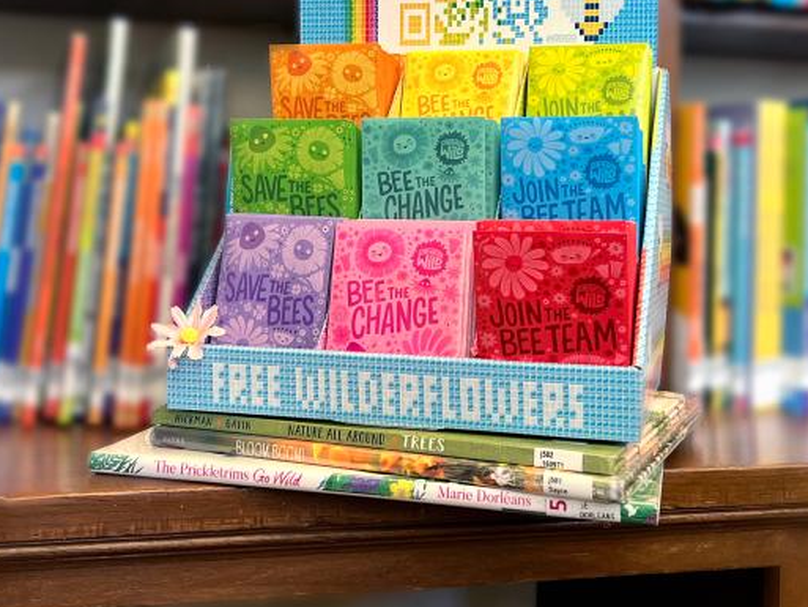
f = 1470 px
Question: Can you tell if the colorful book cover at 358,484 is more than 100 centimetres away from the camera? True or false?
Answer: false

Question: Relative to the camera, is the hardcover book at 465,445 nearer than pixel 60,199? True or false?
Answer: true

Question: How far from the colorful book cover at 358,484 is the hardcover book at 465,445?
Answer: about 5.6 centimetres

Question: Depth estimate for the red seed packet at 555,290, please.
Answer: about 70.8 centimetres

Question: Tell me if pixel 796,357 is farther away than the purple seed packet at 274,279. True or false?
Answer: true

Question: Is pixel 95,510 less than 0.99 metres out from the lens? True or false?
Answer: true

